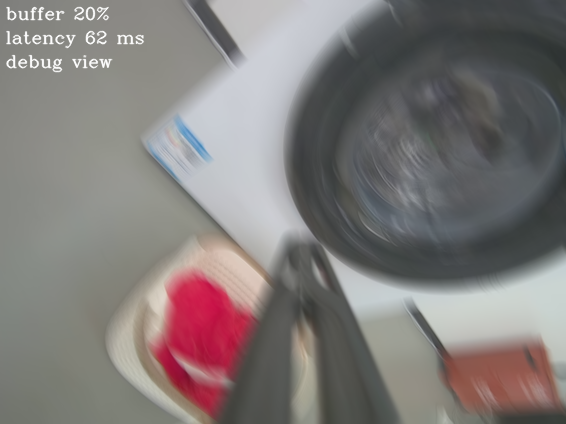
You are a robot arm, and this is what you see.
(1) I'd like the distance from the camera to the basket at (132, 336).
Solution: It's 35.8 cm away.
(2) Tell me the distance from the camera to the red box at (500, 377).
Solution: It's roughly 123.7 cm from the lens.
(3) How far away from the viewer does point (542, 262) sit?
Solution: That's 42.7 cm.
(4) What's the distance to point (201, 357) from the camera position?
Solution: Its depth is about 48.5 cm.
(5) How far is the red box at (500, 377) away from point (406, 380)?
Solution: About 56.3 cm.
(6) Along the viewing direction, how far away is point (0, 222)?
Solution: Looks like 39.1 cm.
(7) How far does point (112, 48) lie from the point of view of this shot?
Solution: Somewhere near 60.7 cm.
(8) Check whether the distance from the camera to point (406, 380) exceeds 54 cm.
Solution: Yes
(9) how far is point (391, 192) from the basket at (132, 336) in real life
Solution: 43.1 cm or so.
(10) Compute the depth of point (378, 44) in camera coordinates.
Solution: Point (378, 44) sits about 31.9 cm away.
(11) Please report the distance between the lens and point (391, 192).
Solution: It's roughly 48.6 cm from the lens.
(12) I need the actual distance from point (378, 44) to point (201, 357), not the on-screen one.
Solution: roughly 52.5 cm
